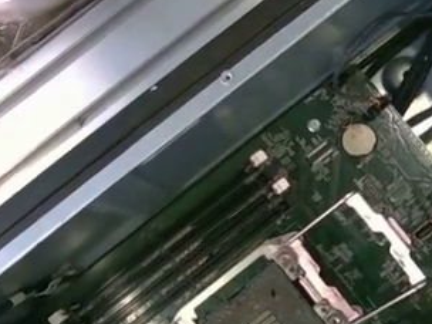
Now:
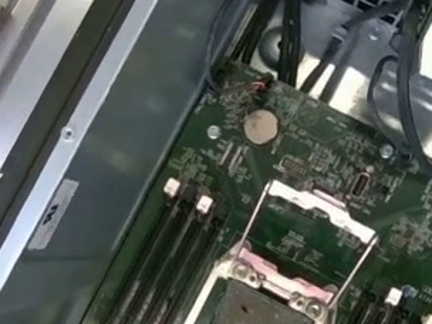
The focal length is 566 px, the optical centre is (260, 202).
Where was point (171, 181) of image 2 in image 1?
[260, 152]
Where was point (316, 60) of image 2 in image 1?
[430, 102]
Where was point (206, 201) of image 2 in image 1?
[284, 183]
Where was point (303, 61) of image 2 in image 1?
[419, 98]
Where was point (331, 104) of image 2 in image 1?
[428, 147]
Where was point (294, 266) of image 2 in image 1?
[333, 276]
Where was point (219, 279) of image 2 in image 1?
[262, 257]
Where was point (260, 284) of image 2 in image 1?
[297, 278]
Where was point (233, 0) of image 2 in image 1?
[387, 19]
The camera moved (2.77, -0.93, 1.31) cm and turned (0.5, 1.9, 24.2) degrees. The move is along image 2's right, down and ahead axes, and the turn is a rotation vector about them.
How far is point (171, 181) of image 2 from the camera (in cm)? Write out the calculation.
Same point in image 1: (260, 152)
Lens distortion: small
Corrected for the turn = (260, 152) rotated by (-0.5, -1.9, -24.2) degrees = (222, 165)
Parallax in x = 222 − 171 = 51 px
Pixels from centre = 222 − 260 = -38 px
Depth = (focal length × move right − pixels from centre × move ahead) / parallax = (566 × 2.77 − (-38) × 1.31) / 51 = (1567.82 − (-49.78)) / 51 = 1617.6 / 51 = 31.7 cm
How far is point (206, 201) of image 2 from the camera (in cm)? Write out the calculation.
Same point in image 1: (284, 183)
Lens distortion: small
Corrected for the turn = (284, 183) rotated by (-0.5, -1.9, -24.2) degrees = (257, 184)
Parallax in x = 257 − 206 = 51 px
Pixels from centre = 257 − 260 = -3 px
Depth = (focal length × move right − pixels from centre × move ahead) / parallax = (566 × 2.77 − (-3) × 1.31) / 51 = (1567.82 − (-3.93)) / 51 = 1571.75 / 51 = 30.8 cm
